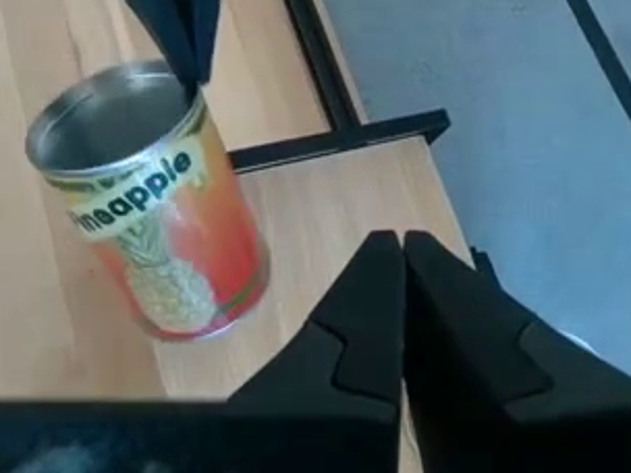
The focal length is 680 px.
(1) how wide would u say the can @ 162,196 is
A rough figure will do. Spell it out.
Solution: Six centimetres.
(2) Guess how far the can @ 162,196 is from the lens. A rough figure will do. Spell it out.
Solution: Twenty-four centimetres.
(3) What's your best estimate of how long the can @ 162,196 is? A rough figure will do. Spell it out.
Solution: Twelve centimetres.
